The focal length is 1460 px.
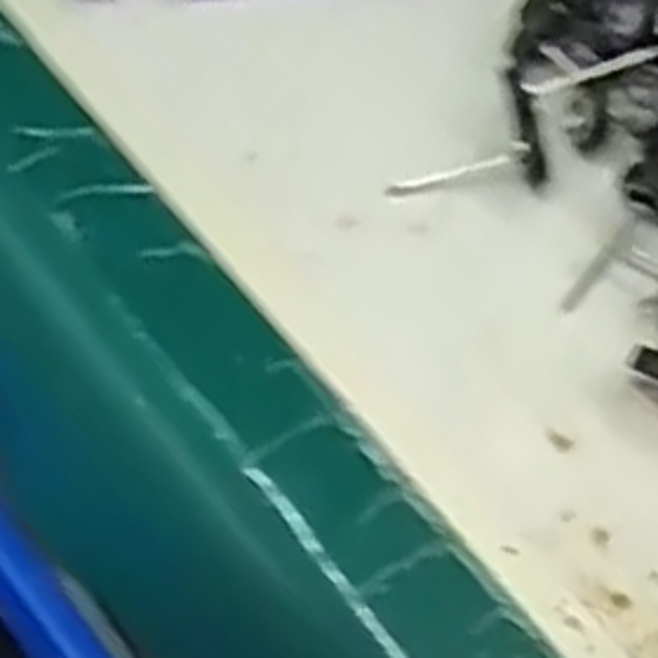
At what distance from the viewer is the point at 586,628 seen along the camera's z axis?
13.94 inches

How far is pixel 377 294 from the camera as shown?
408 mm

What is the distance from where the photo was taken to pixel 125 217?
41.8cm

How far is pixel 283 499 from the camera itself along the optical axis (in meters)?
0.369

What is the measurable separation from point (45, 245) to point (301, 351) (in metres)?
0.086

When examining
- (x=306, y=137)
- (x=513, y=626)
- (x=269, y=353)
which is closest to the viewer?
(x=513, y=626)

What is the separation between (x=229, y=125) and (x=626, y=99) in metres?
0.118

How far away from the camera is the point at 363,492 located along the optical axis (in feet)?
1.221

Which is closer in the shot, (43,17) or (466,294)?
(466,294)

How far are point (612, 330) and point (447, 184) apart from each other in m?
0.067

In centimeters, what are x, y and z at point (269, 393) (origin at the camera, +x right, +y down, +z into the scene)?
(-1.6, 1.7, 39.0)

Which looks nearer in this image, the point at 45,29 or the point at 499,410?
the point at 499,410

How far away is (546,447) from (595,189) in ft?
0.276

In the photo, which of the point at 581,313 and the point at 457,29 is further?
the point at 457,29

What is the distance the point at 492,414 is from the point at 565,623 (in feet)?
0.195

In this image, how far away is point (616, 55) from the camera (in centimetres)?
42.9

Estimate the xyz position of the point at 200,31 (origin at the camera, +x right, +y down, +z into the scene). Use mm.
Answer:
(-40, -93, 456)

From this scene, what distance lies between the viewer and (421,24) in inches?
18.25

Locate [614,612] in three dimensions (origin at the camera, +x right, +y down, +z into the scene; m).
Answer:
(0.070, 0.069, 0.356)

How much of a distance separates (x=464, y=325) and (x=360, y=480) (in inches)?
2.23

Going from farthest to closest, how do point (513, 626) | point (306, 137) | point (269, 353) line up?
point (306, 137) > point (269, 353) > point (513, 626)

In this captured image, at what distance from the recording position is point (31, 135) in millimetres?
429

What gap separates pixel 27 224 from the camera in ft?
1.396
